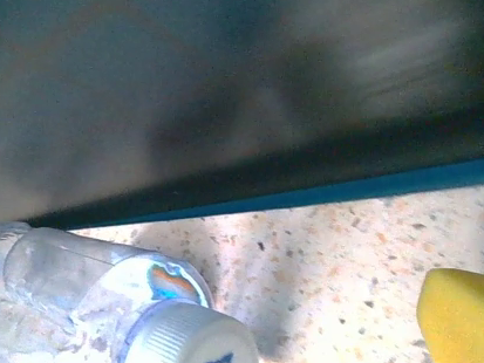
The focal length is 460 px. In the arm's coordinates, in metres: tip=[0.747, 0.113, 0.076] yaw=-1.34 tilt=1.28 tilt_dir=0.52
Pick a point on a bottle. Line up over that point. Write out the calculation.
Bottle: at (76, 314)
Spot straight below the gripper: (328, 343)
Offset right in the image ~ -0.052 m
Offset up in the image ~ 0.008 m
Image right, in the arm's axes = (cos(yaw), sin(yaw)) = (cos(-1.34), sin(-1.34)) = (0.229, -0.973)
Image up, in the arm's axes = (-sin(yaw), cos(yaw)) = (0.973, 0.229)
Move = offset right * image right + offset up * image up = -0.052 * (0.229, -0.973) + 0.008 * (0.973, 0.229) = (-0.004, 0.052) m
Goal = tip + move = (0.747, 0.113) + (-0.004, 0.052) = (0.743, 0.165) m
Length of the move = sqrt((-0.004)**2 + 0.052**2) = 0.052 m
Lined up before moving (within 0.02 m)? 0.052 >= 0.02, so no
